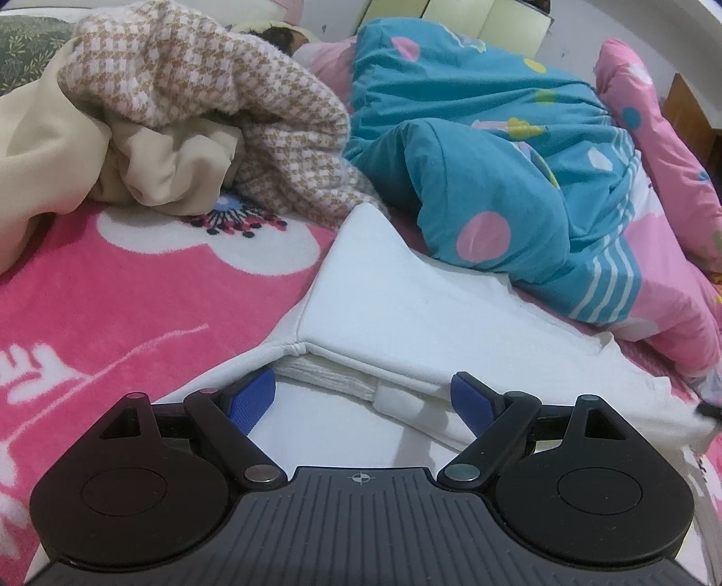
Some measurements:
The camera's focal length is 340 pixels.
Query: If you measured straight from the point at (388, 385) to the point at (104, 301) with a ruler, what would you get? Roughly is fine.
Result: They're about 15 cm apart.
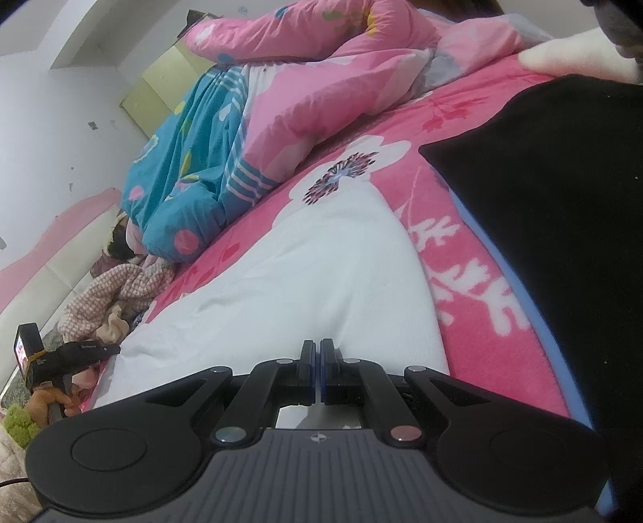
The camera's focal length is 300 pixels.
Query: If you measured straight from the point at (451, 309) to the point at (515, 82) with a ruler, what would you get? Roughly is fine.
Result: They're about 44 cm apart.
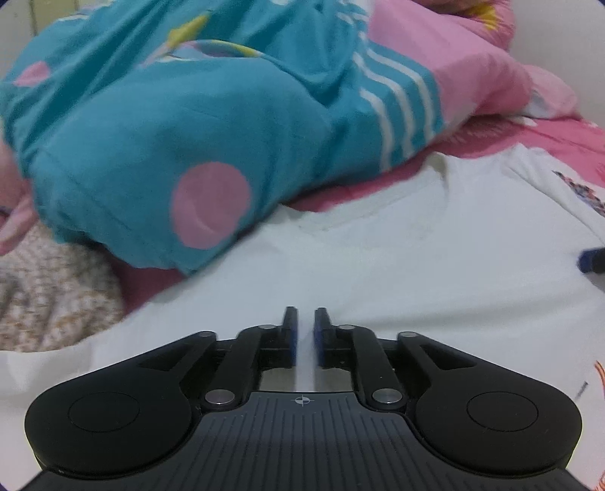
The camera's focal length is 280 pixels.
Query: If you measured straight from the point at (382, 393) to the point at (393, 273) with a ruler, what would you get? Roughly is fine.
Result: They're about 12 cm apart.
